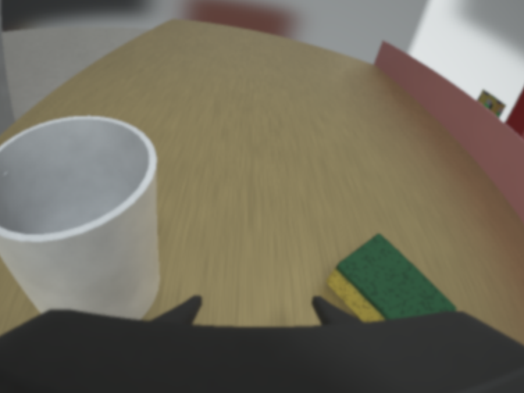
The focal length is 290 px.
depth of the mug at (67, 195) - 16.0 centimeters.
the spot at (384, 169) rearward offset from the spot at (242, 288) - 17.3 centimeters.
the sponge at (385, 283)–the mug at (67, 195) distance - 22.1 centimeters.
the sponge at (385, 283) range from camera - 18.4 centimeters.
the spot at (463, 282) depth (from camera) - 23.6 centimeters.
